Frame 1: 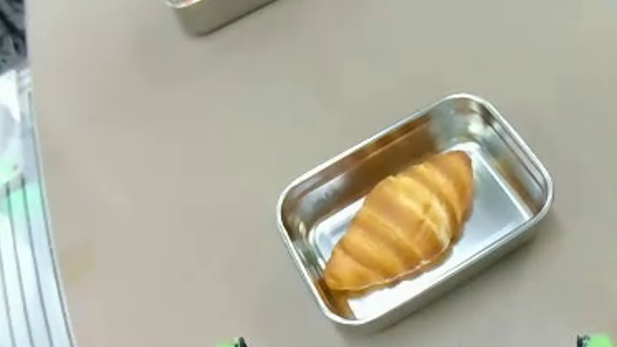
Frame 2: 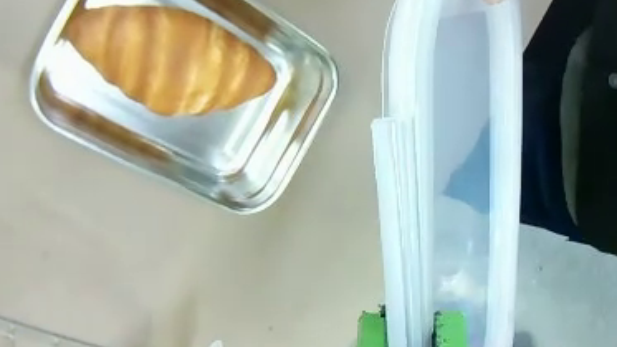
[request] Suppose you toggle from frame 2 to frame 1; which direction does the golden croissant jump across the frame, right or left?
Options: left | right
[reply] right
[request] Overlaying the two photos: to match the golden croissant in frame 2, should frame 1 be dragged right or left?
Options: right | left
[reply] left
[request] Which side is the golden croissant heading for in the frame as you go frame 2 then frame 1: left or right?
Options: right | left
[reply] right
